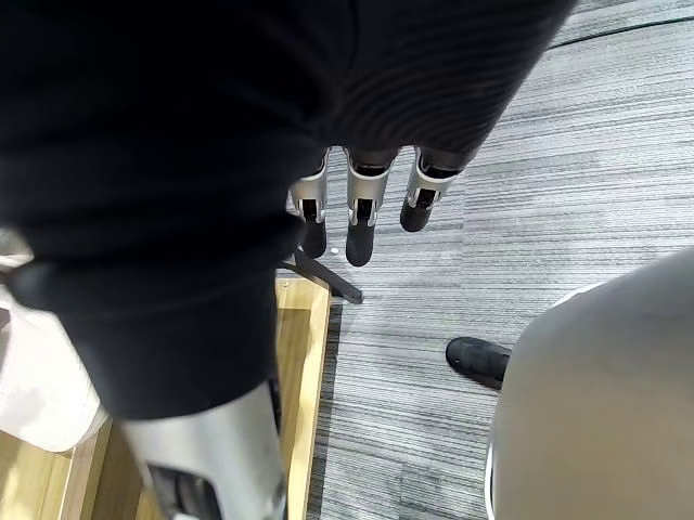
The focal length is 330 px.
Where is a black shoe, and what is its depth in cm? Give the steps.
Pixel: (480, 360)
Opposite edges: (470, 378), (483, 340)
Size in pixels = sqrt((483 - 470)^2 + (378 - 340)^2) = 40 px
True size ≈ 6.4 cm
Distance = focal length * true size / size in pixels = 330 * 6.4 / 40 = 52.8 cm
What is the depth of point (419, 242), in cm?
61.9
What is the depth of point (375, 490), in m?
0.542
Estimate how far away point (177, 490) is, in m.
0.054
